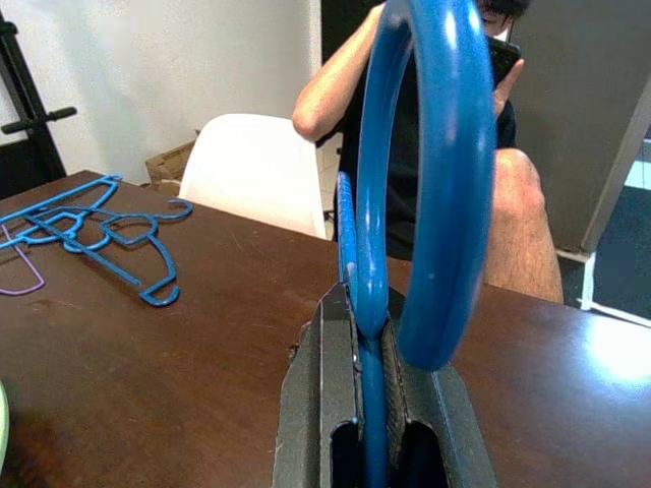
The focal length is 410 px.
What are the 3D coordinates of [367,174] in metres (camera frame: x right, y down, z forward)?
(0.010, -0.015, 0.101)

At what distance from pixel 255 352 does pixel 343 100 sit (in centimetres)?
49.5

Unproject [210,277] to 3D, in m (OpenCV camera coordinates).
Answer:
(-0.139, 0.048, 0.505)

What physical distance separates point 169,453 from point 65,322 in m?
0.21

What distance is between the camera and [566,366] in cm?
37.7

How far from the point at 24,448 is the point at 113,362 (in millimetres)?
90

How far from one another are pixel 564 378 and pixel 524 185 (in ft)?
0.79

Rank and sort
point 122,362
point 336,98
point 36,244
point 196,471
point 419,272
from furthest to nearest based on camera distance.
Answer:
point 336,98 → point 36,244 → point 122,362 → point 196,471 → point 419,272

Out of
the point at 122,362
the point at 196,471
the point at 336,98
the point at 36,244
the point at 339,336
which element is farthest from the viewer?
the point at 336,98

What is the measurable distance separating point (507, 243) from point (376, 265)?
1.571 ft

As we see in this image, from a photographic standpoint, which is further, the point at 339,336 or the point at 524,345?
the point at 524,345

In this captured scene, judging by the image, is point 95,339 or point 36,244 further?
point 36,244

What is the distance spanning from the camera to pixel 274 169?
77.0 centimetres

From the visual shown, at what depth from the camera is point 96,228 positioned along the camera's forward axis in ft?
2.00

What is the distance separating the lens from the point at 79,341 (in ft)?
1.37

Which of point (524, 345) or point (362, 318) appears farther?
point (524, 345)

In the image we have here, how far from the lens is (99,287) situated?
0.49 meters

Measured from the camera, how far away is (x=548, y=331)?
1.362 feet

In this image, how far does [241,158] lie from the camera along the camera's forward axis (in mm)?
794

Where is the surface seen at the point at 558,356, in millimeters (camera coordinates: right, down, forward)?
(219, 112, 388)

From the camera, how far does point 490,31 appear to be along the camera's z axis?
2.423 feet

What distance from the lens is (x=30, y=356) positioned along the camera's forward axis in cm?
40.1

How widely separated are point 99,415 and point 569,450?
373 mm
